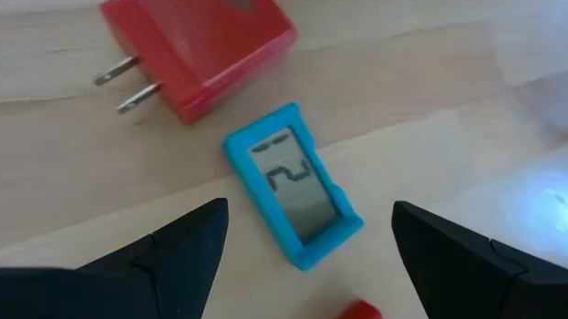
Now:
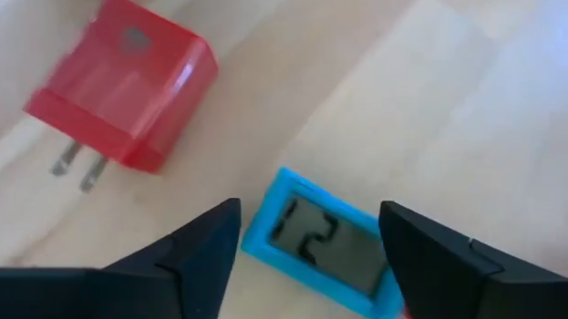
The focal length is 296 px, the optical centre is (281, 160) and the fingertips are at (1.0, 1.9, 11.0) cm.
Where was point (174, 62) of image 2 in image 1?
[265, 38]
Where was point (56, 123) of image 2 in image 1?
[129, 35]
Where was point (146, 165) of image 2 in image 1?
[190, 115]
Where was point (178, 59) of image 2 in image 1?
[271, 37]
